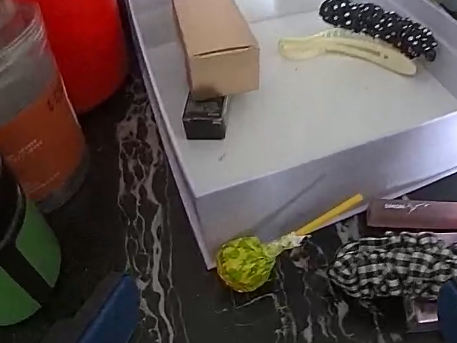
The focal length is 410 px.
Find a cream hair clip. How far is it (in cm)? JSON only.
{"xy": [350, 50], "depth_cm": 33.1}
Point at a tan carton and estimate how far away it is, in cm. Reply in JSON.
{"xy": [215, 36], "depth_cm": 25.0}
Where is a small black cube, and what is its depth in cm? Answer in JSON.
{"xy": [206, 115], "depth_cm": 25.6}
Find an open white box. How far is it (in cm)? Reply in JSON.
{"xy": [353, 171], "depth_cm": 20.5}
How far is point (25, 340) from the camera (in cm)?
17.3
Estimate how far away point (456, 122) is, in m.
0.217
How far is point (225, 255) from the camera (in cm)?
19.0
